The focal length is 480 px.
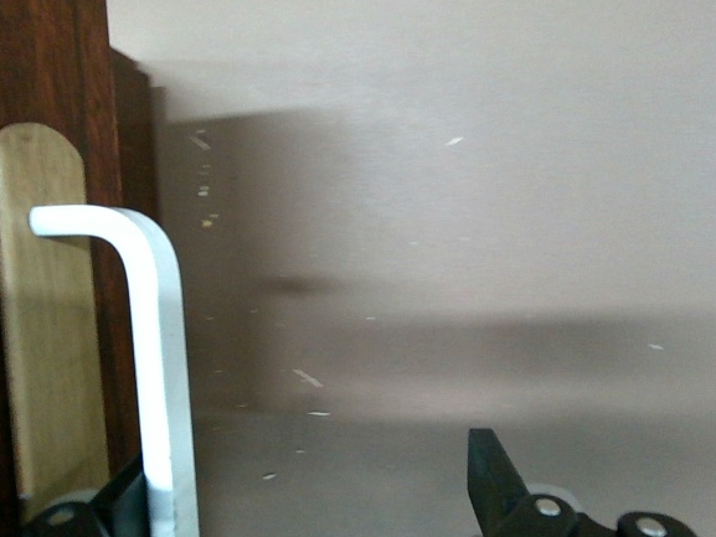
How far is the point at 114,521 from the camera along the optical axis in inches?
3.87

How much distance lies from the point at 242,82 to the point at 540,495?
24.4 centimetres

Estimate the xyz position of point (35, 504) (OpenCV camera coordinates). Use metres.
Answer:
(-0.081, 0.060, 0.121)

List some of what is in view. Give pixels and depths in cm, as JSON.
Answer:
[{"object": "handle bar", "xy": [165, 386], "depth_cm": 11.6}]

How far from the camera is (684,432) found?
0.777 ft

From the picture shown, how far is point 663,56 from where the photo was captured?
225 millimetres

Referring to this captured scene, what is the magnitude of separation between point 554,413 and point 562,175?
4.81 inches

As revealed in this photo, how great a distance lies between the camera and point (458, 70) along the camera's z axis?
0.244 meters

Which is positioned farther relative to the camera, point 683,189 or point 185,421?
point 683,189

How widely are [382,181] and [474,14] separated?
0.315 ft

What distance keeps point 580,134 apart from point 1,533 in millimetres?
257

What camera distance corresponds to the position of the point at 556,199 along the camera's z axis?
23.9 cm

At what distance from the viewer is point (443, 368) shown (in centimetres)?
25.7

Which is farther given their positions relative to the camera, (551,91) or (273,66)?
(273,66)

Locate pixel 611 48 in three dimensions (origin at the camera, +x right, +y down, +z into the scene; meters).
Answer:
(0.122, -0.106, 0.229)

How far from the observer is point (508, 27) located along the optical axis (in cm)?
23.8

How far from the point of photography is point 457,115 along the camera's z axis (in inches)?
9.66

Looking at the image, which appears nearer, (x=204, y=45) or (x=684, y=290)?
(x=684, y=290)
